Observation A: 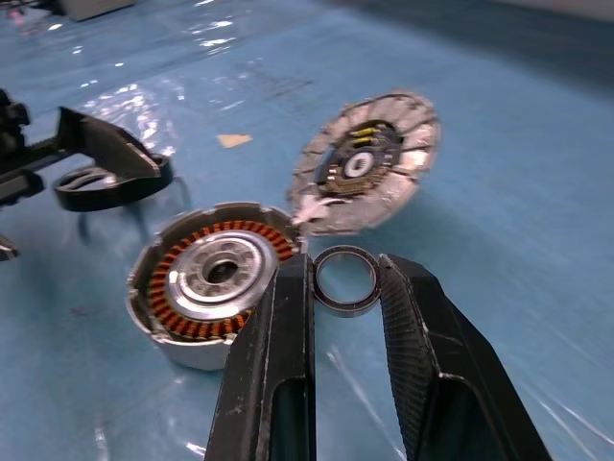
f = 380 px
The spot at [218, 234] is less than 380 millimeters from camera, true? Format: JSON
{"estimate": true}
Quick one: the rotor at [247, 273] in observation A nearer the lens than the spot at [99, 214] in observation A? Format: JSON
{"estimate": true}
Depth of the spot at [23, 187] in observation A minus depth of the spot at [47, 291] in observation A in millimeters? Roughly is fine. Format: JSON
{"estimate_mm": -40}
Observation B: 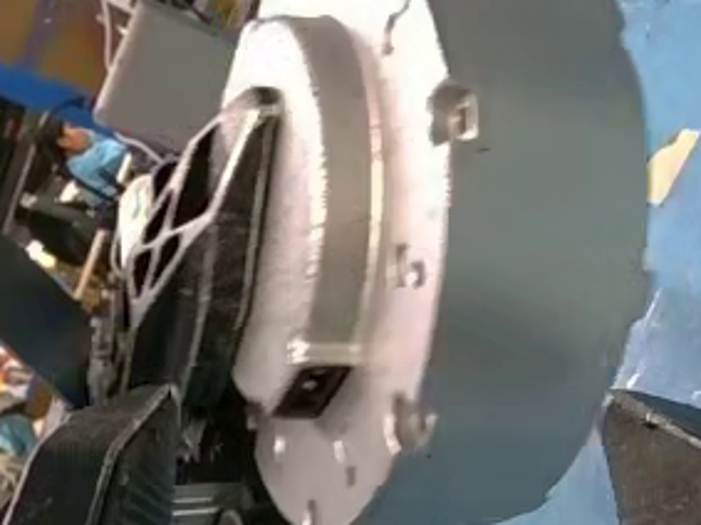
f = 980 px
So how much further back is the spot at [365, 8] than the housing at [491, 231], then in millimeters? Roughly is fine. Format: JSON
{"estimate_mm": 20}
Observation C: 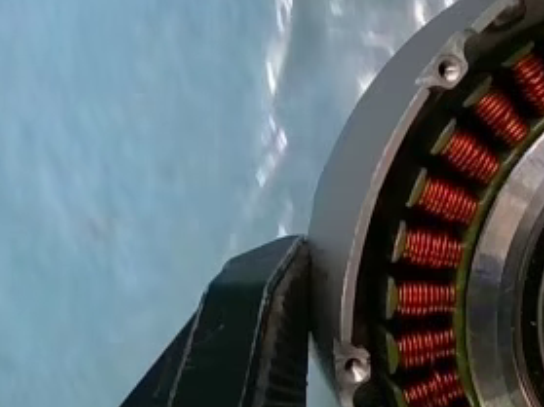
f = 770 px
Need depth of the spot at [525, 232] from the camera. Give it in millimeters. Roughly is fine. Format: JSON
{"estimate_mm": 93}
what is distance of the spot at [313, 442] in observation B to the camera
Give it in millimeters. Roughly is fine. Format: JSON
{"estimate_mm": 117}
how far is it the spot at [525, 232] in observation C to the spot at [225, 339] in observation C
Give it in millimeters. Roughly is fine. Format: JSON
{"estimate_mm": 41}
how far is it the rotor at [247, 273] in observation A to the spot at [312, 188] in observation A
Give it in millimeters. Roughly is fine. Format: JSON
{"estimate_mm": 63}
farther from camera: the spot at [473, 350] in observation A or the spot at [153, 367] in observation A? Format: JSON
{"estimate": "spot at [153, 367] in observation A"}
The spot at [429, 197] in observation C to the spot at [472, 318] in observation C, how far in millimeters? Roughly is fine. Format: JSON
{"estimate_mm": 16}
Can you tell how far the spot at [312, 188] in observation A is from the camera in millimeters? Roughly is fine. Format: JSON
{"estimate_mm": 221}
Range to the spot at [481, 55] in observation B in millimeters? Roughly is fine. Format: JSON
{"estimate_mm": 93}
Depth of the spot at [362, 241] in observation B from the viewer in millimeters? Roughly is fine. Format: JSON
{"estimate_mm": 102}
